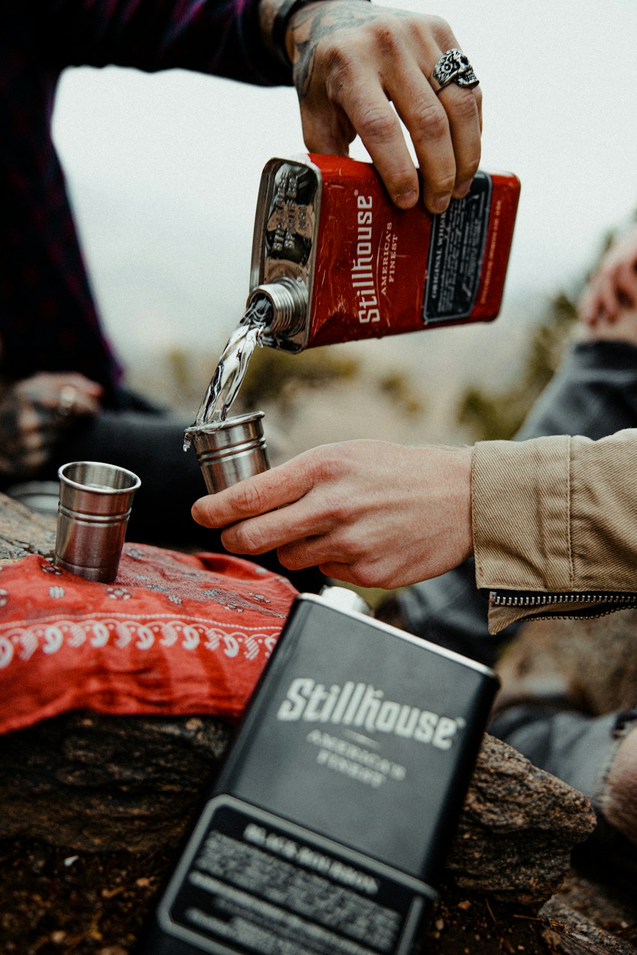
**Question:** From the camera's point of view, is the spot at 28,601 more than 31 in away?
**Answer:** no

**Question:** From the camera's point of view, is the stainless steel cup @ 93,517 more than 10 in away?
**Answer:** yes

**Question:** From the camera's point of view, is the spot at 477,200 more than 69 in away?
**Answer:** no

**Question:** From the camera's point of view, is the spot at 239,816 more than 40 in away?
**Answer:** no

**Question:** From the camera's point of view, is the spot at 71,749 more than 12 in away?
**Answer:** yes

